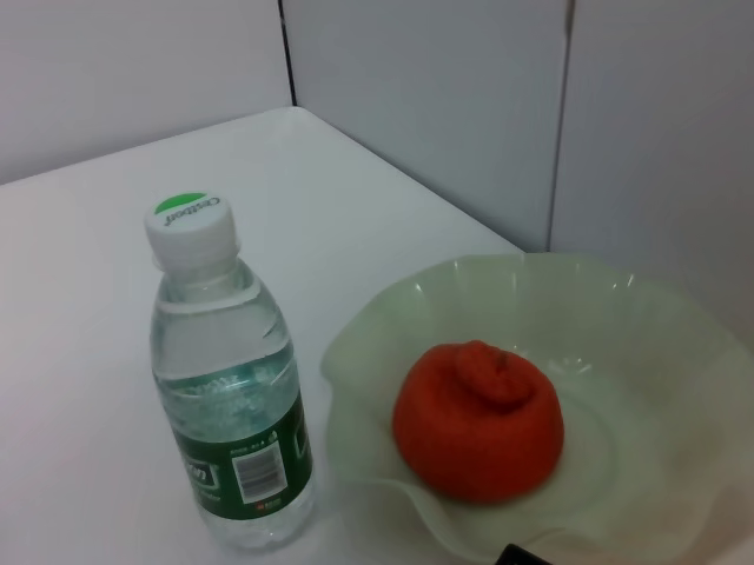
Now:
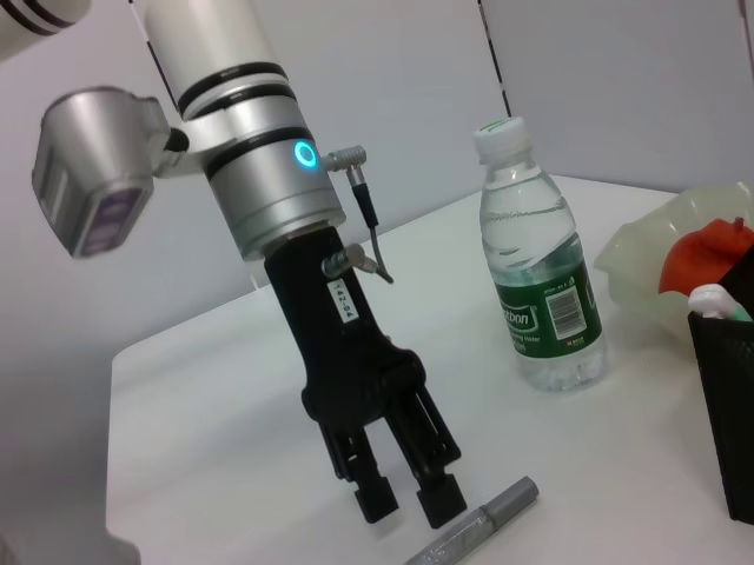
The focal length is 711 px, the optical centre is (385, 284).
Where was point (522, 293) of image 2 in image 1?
[201, 448]
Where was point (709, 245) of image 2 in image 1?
[462, 379]
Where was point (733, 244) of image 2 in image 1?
[489, 389]
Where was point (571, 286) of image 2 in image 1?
[272, 443]
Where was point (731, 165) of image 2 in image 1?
[511, 200]
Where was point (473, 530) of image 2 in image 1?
out of view
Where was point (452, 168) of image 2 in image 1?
[203, 86]
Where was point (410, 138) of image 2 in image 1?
[148, 36]
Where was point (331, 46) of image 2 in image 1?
out of view
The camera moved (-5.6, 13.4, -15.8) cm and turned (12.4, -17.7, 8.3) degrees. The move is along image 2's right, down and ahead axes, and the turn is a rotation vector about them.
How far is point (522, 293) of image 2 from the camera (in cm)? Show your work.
Match in image 1: (201, 448)
Lens distortion: small
Corrected for the turn = (201, 448) rotated by (-12.4, 17.7, -8.3) degrees = (458, 626)
Shift in y = 626 − 293 = 333 px
Pixels from centre = 626 − 284 = 342 px
Depth = (focal length × move down − pixels from centre × move ahead) ÷ shift = (711 × 13.4 − 342 × (-15.8)) ÷ 333 = (9527.4 − (-5403.6)) ÷ 333 = 14931 ÷ 333 = 44.8 cm
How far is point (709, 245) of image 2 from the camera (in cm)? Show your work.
Match in image 1: (462, 379)
Lens distortion: small
Corrected for the turn = (462, 379) rotated by (-12.4, 17.7, -8.3) degrees = (739, 529)
Shift in y = 529 − 245 = 284 px
Pixels from centre = 529 − 284 = 245 px
Depth = (focal length × move down − pixels from centre × move ahead) ÷ shift = (711 × 13.4 − 245 × (-15.8)) ÷ 284 = (9527.4 − (-3871)) ÷ 284 = 13398.4 ÷ 284 = 47.2 cm
